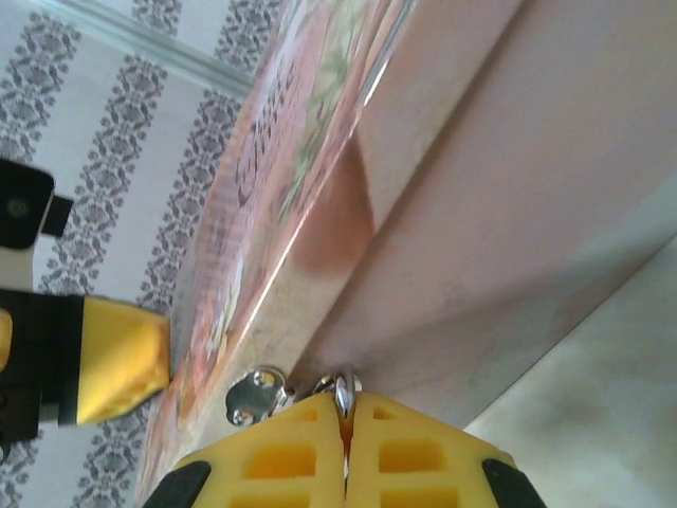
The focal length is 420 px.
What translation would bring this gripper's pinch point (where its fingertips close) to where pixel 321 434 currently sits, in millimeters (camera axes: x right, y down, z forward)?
(-4, -5, -21)

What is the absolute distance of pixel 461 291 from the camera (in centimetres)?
9.6

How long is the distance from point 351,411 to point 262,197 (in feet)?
0.211

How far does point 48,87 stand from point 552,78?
0.785 metres

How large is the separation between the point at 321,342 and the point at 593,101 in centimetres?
7.2

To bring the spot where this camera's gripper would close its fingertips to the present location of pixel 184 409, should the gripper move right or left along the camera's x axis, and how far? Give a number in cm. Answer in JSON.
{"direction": "left", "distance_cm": 5.0}

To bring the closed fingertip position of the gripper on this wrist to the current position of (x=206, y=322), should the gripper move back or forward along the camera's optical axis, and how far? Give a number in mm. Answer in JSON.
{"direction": "forward", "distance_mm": 49}

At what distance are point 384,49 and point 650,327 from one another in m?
0.089

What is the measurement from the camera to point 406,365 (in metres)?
0.109

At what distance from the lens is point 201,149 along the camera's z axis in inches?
28.98

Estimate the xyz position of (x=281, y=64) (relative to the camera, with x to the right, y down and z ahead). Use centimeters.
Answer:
(-2.1, -7.2, 15.3)

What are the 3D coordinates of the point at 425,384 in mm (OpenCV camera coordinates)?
(24, 35, 116)

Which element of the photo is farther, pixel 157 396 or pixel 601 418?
pixel 157 396

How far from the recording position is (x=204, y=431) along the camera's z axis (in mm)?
108

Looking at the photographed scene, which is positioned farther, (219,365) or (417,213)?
(219,365)

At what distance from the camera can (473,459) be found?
0.063 m

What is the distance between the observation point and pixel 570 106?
0.073 metres

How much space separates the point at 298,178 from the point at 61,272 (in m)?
0.673

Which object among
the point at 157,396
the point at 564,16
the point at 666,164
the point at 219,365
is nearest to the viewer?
the point at 564,16

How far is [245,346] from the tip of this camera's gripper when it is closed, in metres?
0.027

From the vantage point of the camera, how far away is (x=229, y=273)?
130 mm

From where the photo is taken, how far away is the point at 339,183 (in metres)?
0.074

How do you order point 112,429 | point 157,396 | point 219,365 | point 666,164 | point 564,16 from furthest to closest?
point 112,429
point 157,396
point 219,365
point 666,164
point 564,16

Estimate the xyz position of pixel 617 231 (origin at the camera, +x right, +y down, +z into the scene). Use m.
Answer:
(0.063, -0.006, 0.093)

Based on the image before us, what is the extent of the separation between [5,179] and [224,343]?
0.158 meters

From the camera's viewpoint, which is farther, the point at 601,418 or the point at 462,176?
the point at 601,418

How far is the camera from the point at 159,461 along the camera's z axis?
0.148m
